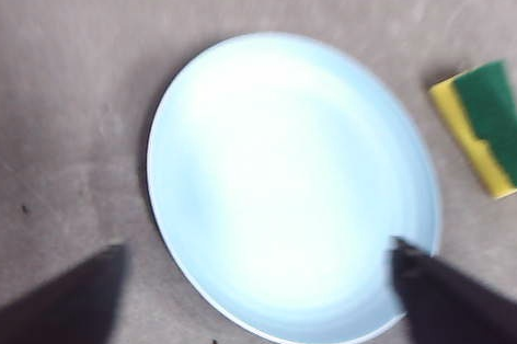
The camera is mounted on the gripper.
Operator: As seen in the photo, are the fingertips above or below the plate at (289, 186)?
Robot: below
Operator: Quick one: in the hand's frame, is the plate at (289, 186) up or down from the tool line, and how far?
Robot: down 63 mm
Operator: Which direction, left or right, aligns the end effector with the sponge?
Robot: right
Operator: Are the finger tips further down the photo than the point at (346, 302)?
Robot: no
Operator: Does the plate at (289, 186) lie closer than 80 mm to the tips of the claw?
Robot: no
